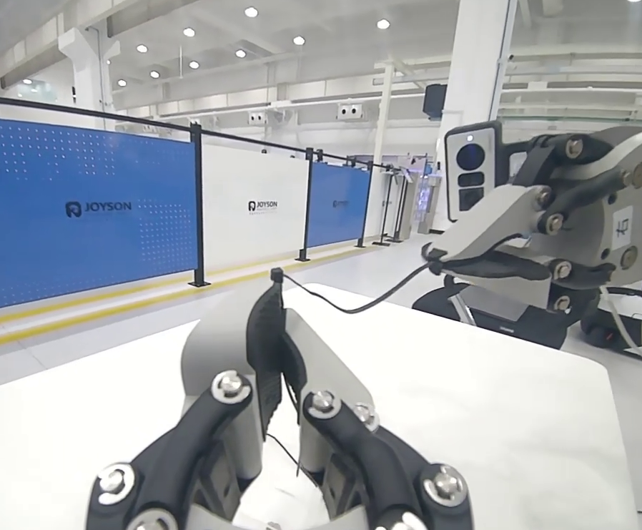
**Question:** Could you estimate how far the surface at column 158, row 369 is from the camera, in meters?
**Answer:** 0.409 m from the camera.

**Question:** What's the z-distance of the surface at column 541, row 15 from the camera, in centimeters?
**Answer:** I'd estimate 591.2 cm.

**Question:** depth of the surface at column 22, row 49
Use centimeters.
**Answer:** That's 593.8 cm.

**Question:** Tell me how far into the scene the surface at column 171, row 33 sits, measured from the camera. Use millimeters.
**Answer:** The depth is 6682 mm.

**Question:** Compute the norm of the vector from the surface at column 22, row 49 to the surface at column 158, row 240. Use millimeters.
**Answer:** Just about 6993 mm.

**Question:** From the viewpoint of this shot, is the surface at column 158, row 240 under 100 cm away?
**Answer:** Nope.

